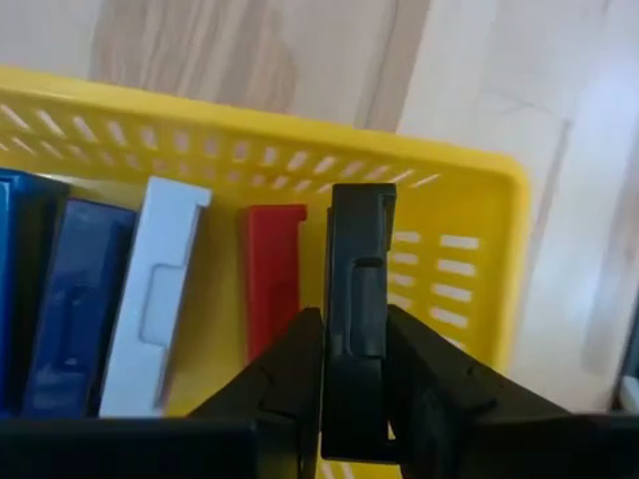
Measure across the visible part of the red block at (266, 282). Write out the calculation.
Real size ~ 1.5 cm
Edge pixels: (246, 282), (299, 282)
Size in pixels = 299 - 246 = 53 px
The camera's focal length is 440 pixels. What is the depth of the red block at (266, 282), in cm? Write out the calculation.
Depth = focal length * real size / size in pixels = 440 * 1.5 / 53 = 12.5 cm
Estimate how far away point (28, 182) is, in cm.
10.4
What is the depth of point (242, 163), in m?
0.116
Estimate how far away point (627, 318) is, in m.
0.187
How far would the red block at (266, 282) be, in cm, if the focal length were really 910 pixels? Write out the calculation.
Depth = focal length * real size / size in pixels = 910 * 1.5 / 53 = 25.8 cm
